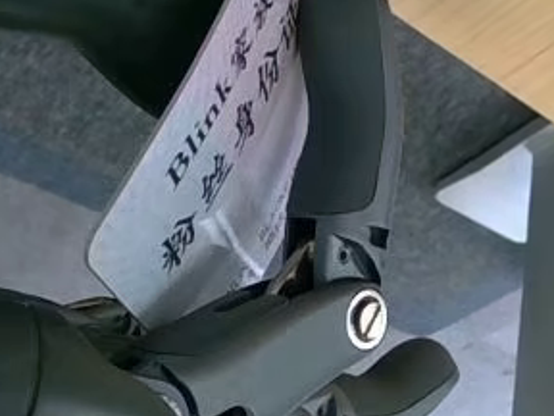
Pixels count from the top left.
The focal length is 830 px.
In this picture, how far from the camera is the point at 506,64? I need it in meters. Answer: 0.22
In this picture, how far from the camera is the point at 439,311? I need it in meters. Answer: 1.89
In this picture, how far from the camera is the point at 50,106? I need it in meters. Answer: 1.35
In this picture, how far from the camera is the point at 458,280? I need it in meters. Answer: 1.79
In this picture, how far from the camera is the point at 476,243? I need it in meters. Answer: 1.68
In this picture, how far from the camera is the point at 470,282? I need it in meters. Answer: 1.80
